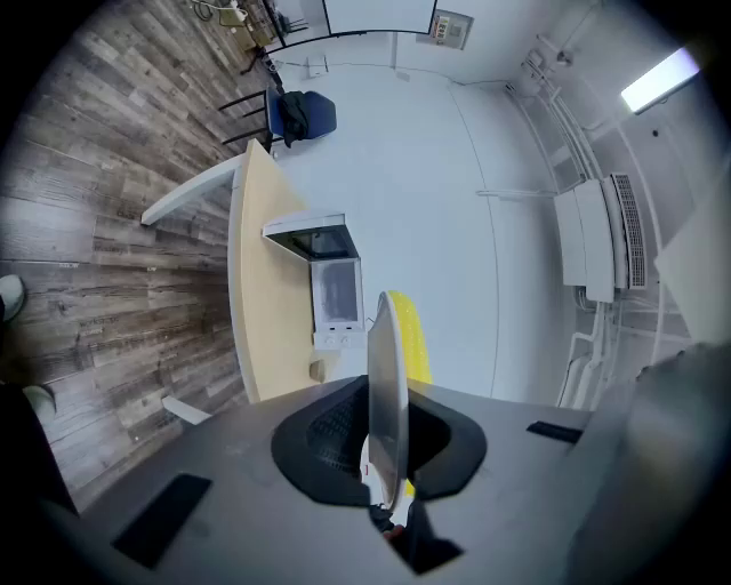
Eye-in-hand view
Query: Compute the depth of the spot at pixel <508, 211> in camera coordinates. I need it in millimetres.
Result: Close to 1158 millimetres.
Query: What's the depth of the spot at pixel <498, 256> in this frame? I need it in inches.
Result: The depth is 46.4 inches.
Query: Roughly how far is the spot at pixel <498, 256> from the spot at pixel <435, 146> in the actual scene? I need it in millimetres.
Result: Around 1054 millimetres.
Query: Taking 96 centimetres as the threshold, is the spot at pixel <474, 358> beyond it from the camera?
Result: Yes.
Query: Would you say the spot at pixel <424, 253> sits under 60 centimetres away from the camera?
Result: No.
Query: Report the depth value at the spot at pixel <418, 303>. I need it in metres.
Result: Roughly 1.203 metres.
